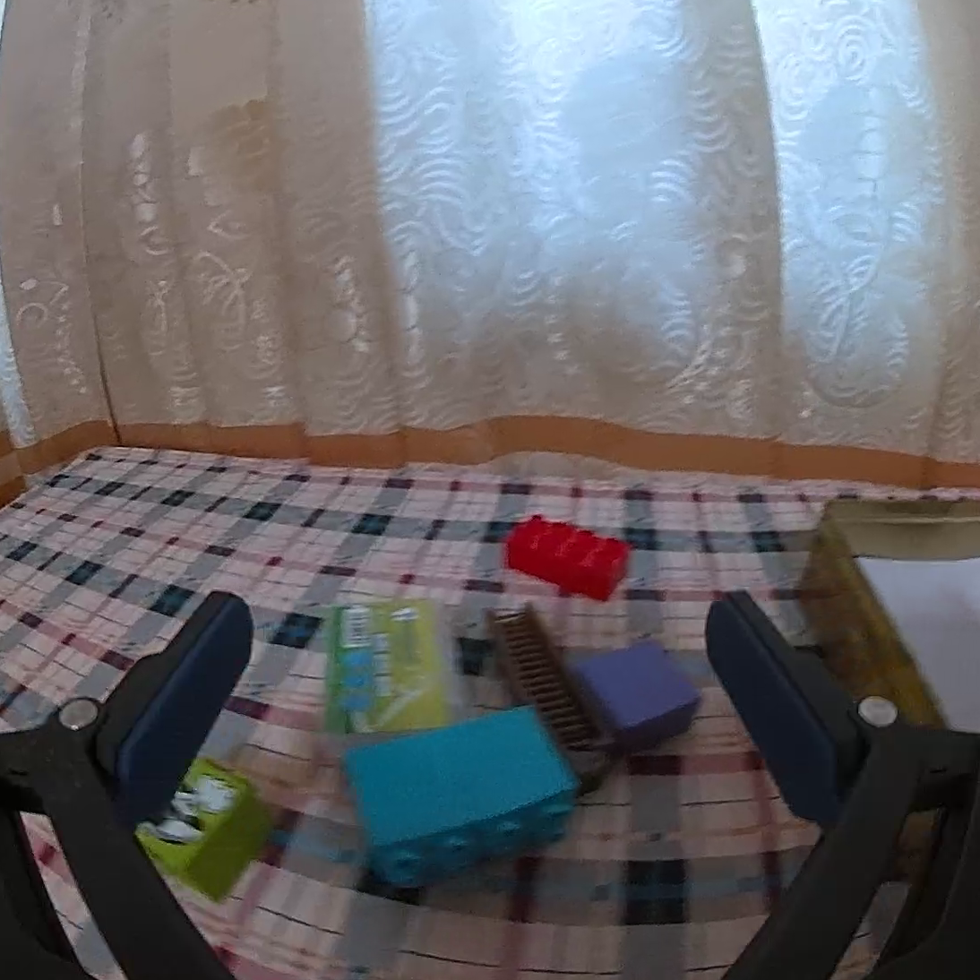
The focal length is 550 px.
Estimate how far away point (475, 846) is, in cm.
12.8
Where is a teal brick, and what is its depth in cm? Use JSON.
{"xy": [459, 793], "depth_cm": 13.7}
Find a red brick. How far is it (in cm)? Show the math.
Pixel: (567, 558)
Opposite edges: (506, 539), (623, 578)
Size in the image = √((623 - 506)² + (578 - 539)²) = 123 px
Actual size ≈ 6.6 cm
Depth = focal length × actual size / size in the image = 550 × 6.6 / 123 = 29.5 cm
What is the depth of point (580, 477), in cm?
39.8
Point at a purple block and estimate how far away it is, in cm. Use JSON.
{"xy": [637, 694], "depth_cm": 18.5}
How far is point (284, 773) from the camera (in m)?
0.170
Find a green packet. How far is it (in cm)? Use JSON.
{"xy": [388, 666], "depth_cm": 19.2}
